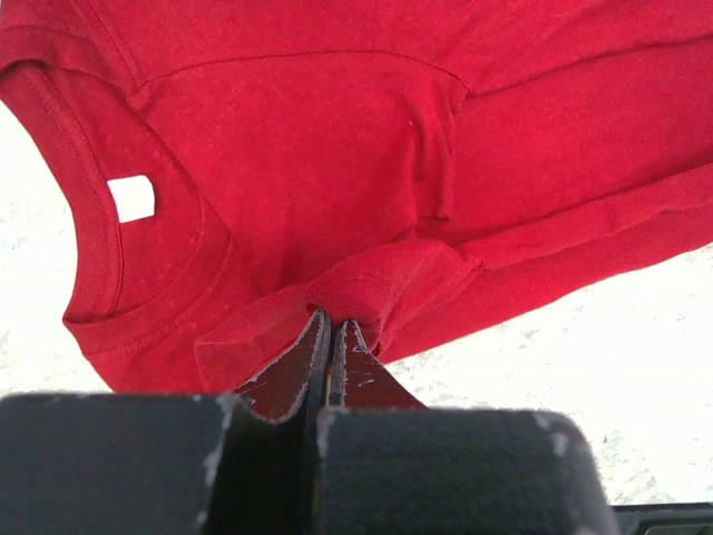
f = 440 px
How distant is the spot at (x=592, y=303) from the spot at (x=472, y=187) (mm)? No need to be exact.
approx 165 millimeters

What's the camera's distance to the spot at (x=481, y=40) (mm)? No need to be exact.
313 millimeters from the camera.

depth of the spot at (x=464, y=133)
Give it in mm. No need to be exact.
Somewhere near 324 millimeters.

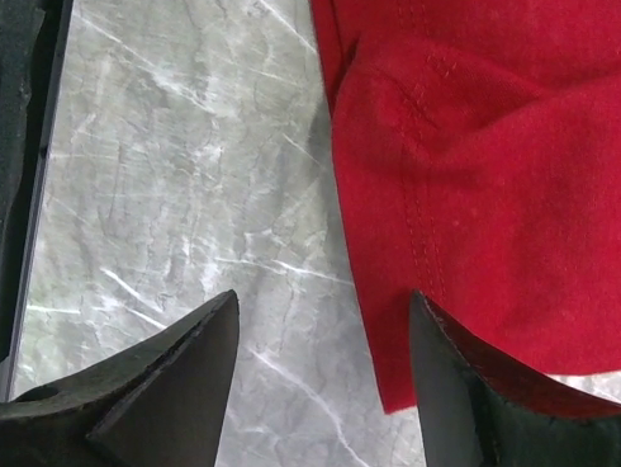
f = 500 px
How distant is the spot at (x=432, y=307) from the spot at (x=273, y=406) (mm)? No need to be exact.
approx 86 millimeters

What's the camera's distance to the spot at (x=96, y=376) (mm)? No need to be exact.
87 millimeters from the camera.

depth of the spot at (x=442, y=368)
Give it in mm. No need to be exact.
Somewhere near 96 millimeters.

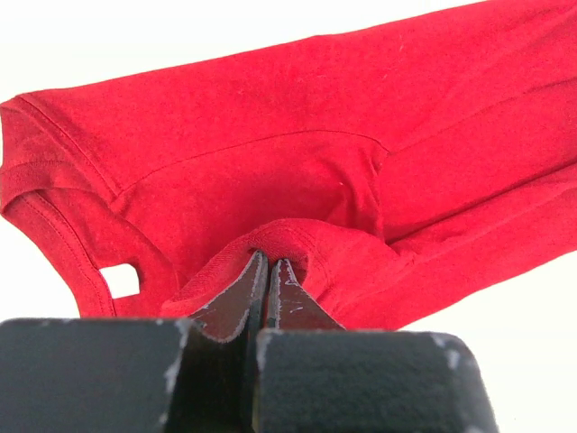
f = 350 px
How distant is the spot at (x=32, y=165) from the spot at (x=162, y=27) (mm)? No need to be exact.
approx 133 millimeters

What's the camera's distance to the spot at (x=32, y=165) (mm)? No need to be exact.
237 millimeters from the camera.

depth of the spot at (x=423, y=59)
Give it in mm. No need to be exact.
Somewhere near 300 millimeters.

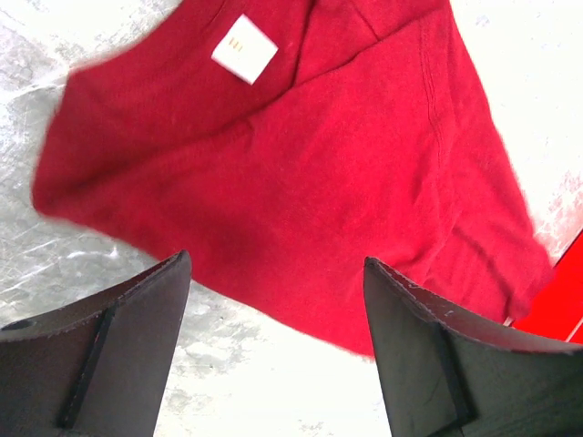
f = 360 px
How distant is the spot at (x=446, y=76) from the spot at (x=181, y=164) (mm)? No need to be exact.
approx 226 millimeters

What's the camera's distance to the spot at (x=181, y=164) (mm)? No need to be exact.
198 millimeters from the camera.

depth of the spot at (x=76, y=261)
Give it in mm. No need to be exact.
Somewhere near 192 millimeters.

